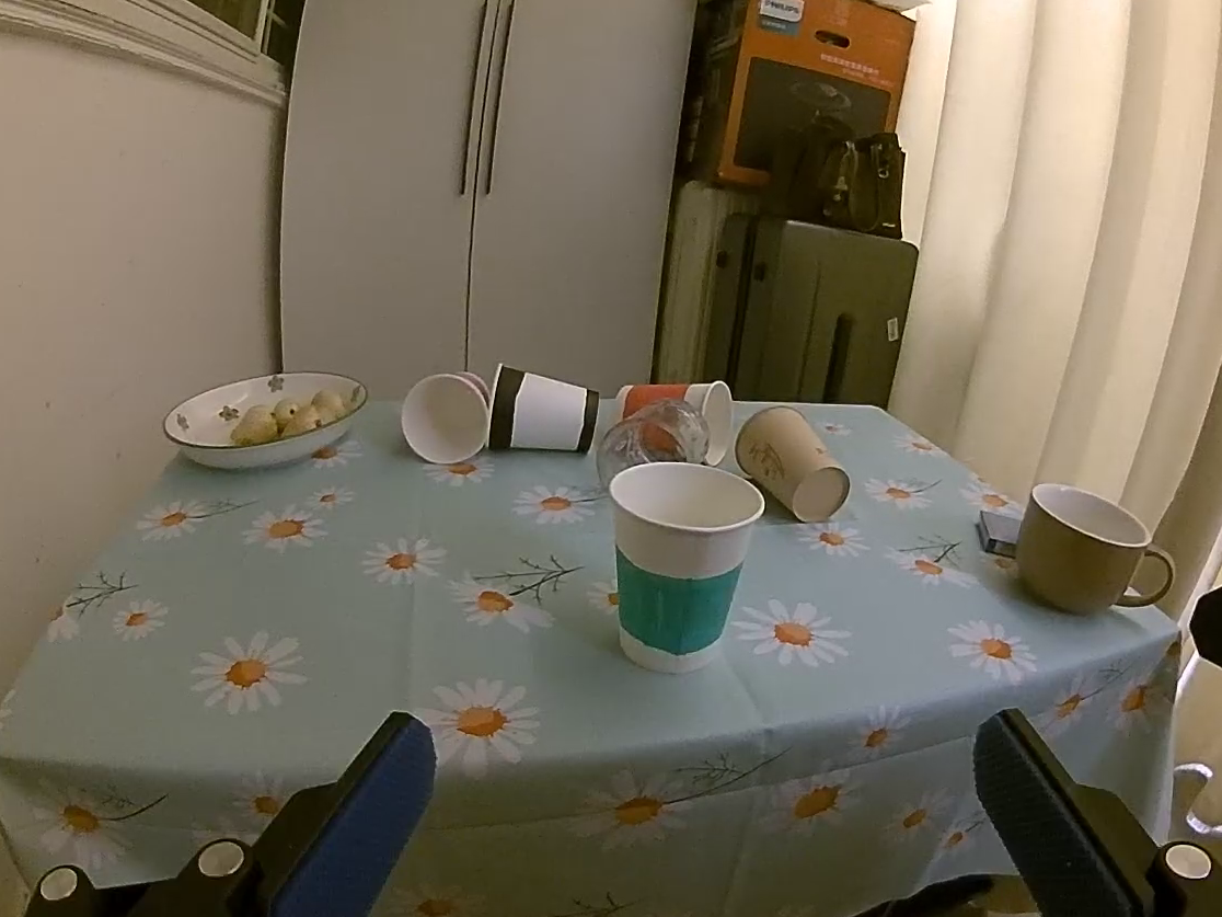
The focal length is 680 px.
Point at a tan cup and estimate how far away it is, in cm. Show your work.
Position in the image: (781, 454)
Opposite edges: (748, 419), (838, 508)
Size in pixels = sqrt((838 - 748)**2 + (508 - 419)**2) = 127 px
Real size ~ 10.2 cm
Distance from the camera = focal length * real size / size in pixels = 680 * 10.2 / 127 = 54.6 cm
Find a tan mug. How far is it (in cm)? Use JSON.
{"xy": [1079, 547], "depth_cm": 41.1}
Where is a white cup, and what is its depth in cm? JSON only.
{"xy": [446, 413], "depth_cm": 52.1}
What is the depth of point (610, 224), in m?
1.586
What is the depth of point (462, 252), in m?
1.501
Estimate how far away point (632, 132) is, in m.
1.483
